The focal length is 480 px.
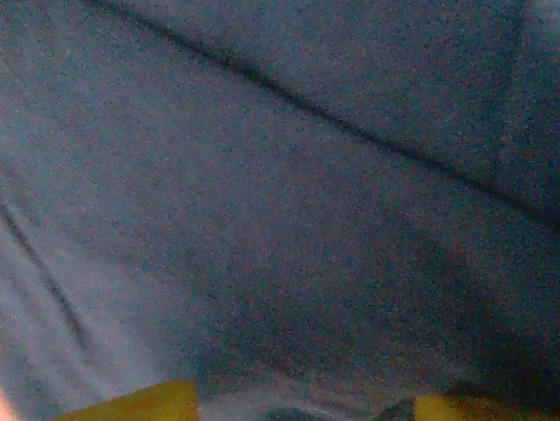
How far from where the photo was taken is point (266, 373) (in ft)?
0.35

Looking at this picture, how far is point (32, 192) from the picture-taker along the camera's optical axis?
0.16 meters

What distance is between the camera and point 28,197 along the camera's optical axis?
163 millimetres

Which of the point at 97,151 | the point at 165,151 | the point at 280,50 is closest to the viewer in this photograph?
the point at 280,50

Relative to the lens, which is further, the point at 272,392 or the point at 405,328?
the point at 272,392

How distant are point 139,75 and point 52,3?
0.04 m

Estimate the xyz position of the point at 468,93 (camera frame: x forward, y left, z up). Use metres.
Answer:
(0.070, -0.028, 0.017)

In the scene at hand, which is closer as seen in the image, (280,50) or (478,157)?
(478,157)

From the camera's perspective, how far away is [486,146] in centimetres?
7.1

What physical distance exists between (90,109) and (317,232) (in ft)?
0.26

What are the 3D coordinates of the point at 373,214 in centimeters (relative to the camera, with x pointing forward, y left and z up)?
(8.3, -1.7, -0.1)

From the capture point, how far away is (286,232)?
96 mm

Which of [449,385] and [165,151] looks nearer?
[449,385]

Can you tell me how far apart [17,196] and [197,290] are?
0.298ft

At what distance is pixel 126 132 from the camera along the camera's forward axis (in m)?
0.13

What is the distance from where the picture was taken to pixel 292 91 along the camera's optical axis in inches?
3.57

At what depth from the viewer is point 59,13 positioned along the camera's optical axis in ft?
0.43

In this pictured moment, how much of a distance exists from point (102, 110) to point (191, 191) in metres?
0.04

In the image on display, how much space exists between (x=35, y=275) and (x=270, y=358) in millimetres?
111

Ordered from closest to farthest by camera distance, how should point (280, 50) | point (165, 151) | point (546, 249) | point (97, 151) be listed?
point (546, 249) → point (280, 50) → point (165, 151) → point (97, 151)

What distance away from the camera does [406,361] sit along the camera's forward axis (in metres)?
0.08

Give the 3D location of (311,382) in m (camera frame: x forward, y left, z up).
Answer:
(0.098, -0.007, -0.036)
